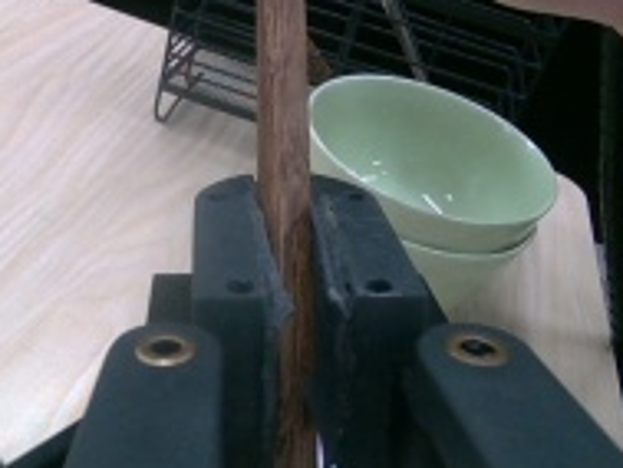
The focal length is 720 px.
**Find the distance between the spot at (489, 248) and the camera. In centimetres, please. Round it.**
It's roughly 32 centimetres from the lens.

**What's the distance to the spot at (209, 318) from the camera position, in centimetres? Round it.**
Roughly 8 centimetres from the viewpoint.

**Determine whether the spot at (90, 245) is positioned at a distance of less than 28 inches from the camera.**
yes

